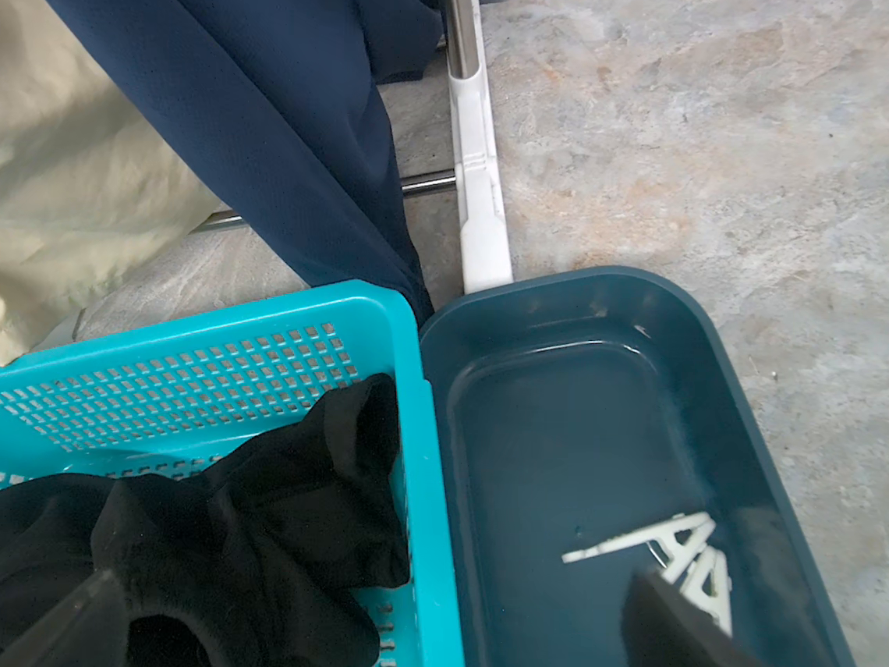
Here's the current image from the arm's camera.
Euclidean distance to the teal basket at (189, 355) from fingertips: 266 millimeters
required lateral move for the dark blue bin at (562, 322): right
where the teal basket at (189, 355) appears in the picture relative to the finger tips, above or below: above
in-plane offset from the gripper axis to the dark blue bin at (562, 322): right: 110 millimeters, then down: 72 millimeters
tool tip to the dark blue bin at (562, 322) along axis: 235 millimeters
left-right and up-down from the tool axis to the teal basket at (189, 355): left: 126 millimeters, then down: 86 millimeters
